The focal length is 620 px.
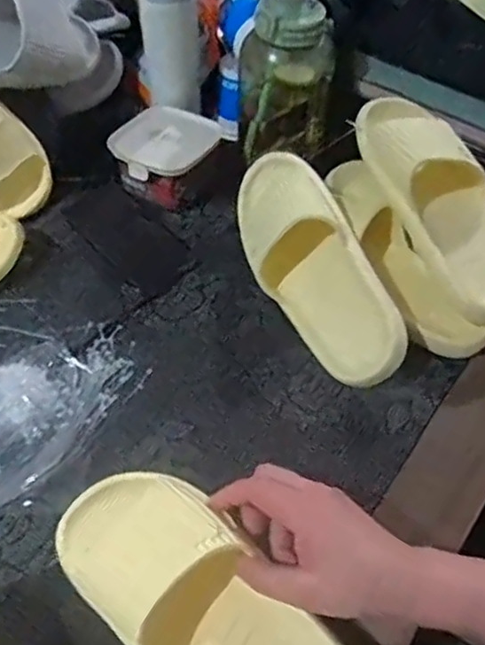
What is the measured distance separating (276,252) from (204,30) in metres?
0.348

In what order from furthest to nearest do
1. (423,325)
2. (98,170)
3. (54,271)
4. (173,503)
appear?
(98,170) → (54,271) → (423,325) → (173,503)

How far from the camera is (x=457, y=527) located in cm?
68.8

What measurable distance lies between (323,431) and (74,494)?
0.213 m

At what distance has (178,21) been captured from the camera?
26.46 inches

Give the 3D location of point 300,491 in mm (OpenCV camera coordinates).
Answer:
(40, 117, 434)

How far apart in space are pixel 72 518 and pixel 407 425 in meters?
0.290

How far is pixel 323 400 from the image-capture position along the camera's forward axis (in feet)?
1.838

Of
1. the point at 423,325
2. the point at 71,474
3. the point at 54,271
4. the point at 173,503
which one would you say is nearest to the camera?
the point at 173,503

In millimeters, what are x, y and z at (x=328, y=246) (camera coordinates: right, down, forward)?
(81, -71, 572)

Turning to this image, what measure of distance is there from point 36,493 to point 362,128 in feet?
1.553

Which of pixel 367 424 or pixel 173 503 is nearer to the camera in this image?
pixel 173 503

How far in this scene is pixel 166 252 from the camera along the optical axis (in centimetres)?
67.8

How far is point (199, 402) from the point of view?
1.852 feet

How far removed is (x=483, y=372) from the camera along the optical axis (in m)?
0.662

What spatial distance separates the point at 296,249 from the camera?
1.932ft

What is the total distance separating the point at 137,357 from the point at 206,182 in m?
0.239

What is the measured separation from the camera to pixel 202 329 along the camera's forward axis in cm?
61.5

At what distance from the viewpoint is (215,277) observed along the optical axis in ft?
2.161

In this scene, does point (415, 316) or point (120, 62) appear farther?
point (120, 62)

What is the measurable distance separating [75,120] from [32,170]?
0.155m

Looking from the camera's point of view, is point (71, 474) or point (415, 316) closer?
point (71, 474)

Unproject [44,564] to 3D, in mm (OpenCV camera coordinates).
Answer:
(-145, 178, 471)
